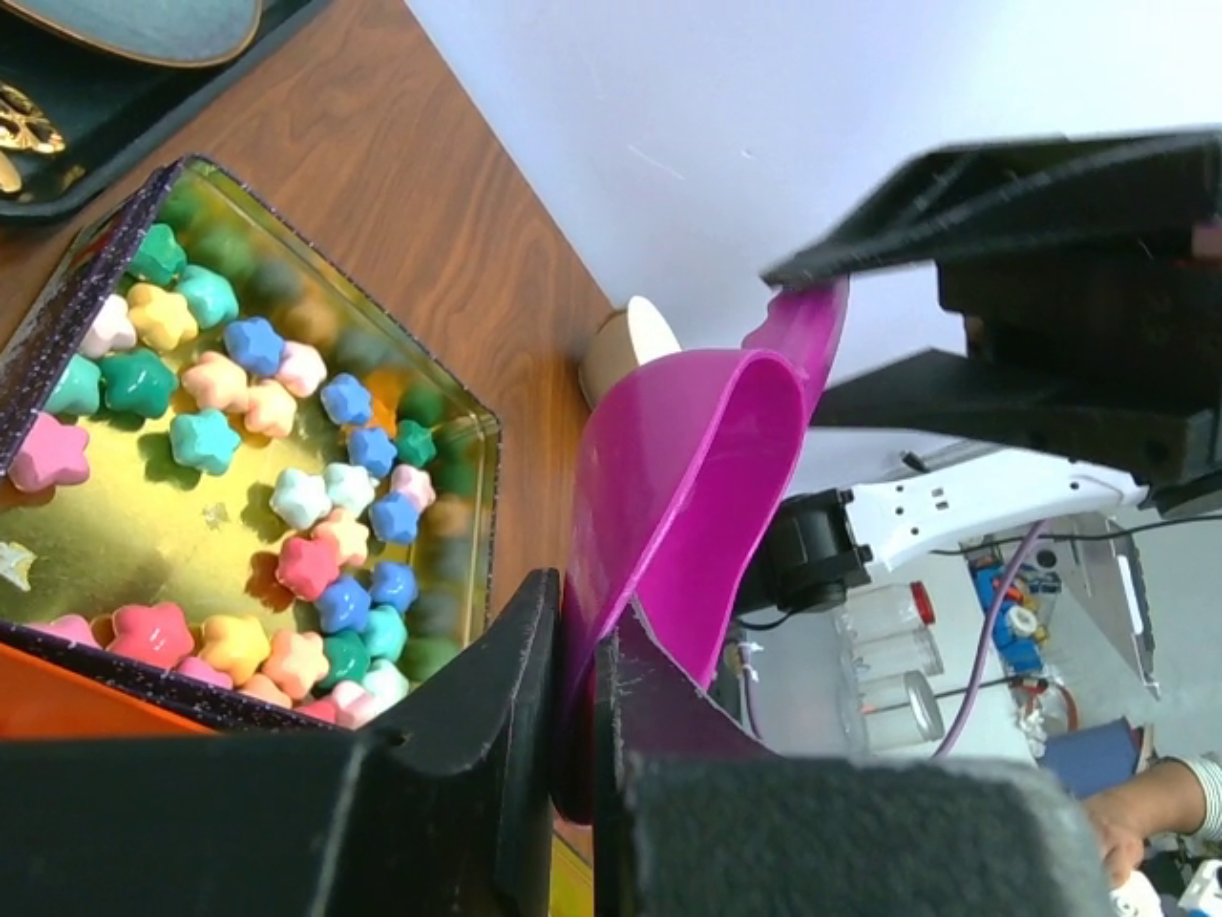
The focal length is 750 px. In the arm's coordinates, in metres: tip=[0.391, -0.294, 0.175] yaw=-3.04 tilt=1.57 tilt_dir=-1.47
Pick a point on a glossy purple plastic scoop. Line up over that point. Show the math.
Glossy purple plastic scoop: pixel (690, 453)
Going straight down, the gripper lands at: (234, 713)
Error right in the picture ~ -0.024 m (measured in the arm's xy plane; from this camera angle, the point appears right of the landing spot)
Error up in the picture ~ -0.003 m
Picture right, in the arm's axes = (cos(yaw), sin(yaw)) = (cos(-3.04), sin(-3.04)) = (-0.995, -0.101)
Picture up, in the arm's axes = (-sin(yaw), cos(yaw)) = (0.101, -0.995)
Move = error right * picture right + error up * picture up = -0.024 * (-0.995, -0.101) + (-0.003) * (0.101, -0.995) = (0.024, 0.005) m
Goal = tip + move = (0.391, -0.294) + (0.024, 0.005) = (0.415, -0.289) m
Distance to move = sqrt(0.024**2 + 0.005**2) = 0.025 m
Already lined up (within 0.02 m)? 0.025 >= 0.02, so no
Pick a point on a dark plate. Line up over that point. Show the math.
Dark plate: pixel (111, 106)
Going straight down, the gripper lands at: (234, 713)
Error right in the picture ~ -0.107 m
Error up in the picture ~ 0.208 m
Picture right, in the arm's axes = (cos(yaw), sin(yaw)) = (cos(-3.04), sin(-3.04)) = (-0.995, -0.101)
Picture up, in the arm's axes = (-sin(yaw), cos(yaw)) = (0.101, -0.995)
Move = error right * picture right + error up * picture up = -0.107 * (-0.995, -0.101) + 0.208 * (0.101, -0.995) = (0.127, -0.196) m
Goal = tip + move = (0.391, -0.294) + (0.127, -0.196) = (0.518, -0.490) m
Distance to move = sqrt(0.127**2 + (-0.196)**2) = 0.234 m
Already lined up (within 0.02 m)? 0.234 >= 0.02, so no
